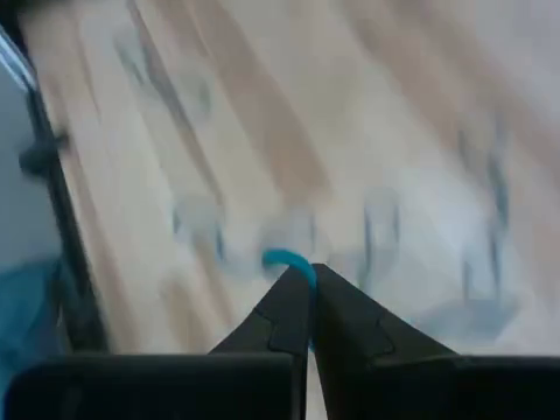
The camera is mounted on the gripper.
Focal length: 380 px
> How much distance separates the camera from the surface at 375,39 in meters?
From the lens, the surface at 375,39 is about 0.356 metres away.
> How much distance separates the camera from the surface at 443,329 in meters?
From the lens, the surface at 443,329 is about 0.270 metres away.
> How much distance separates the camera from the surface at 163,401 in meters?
From the lens, the surface at 163,401 is about 0.036 metres away.
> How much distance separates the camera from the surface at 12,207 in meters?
From the lens, the surface at 12,207 is about 0.384 metres away.
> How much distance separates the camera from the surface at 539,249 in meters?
From the lens, the surface at 539,249 is about 0.273 metres away.
